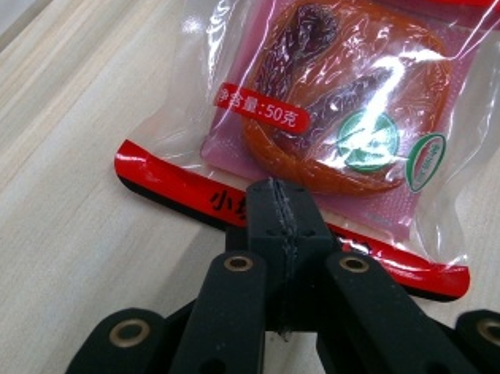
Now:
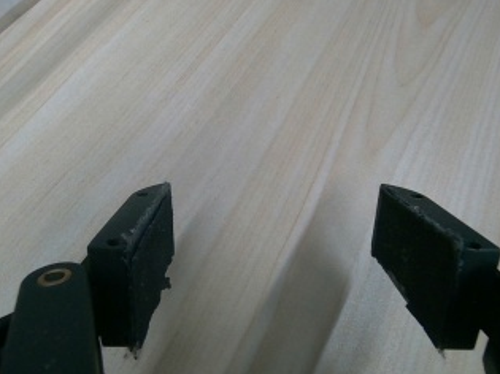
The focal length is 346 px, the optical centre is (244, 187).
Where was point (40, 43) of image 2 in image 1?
[62, 41]
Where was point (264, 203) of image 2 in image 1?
hidden
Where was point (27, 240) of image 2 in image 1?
[62, 256]
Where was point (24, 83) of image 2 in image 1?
[48, 86]
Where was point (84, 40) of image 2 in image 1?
[108, 36]
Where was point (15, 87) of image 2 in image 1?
[39, 91]
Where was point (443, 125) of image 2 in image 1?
[498, 123]
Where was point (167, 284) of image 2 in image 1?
hidden
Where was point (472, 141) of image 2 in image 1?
out of view
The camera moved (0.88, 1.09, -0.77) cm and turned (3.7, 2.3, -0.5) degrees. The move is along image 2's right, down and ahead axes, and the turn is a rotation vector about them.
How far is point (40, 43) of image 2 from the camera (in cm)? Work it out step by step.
Match in image 1: (62, 41)
Lens distortion: small
Corrected for the turn = (62, 41) rotated by (-3.7, -2.3, 0.5) degrees = (50, 62)
Parallax in y = 62 - 43 = 19 px
Pixels from centre = 62 - 187 = -125 px
Depth = (focal length * move down - pixels from centre * move ahead) / parallax = (346 * 1.09 - (-125) * (-0.77)) / 19 = (377.14 - 96.25) / 19 = 280.89 / 19 = 14.8 cm
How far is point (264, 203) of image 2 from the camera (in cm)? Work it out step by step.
Match in image 1: hidden, so can't triangulate
Depth by eye ~ 12.6 cm
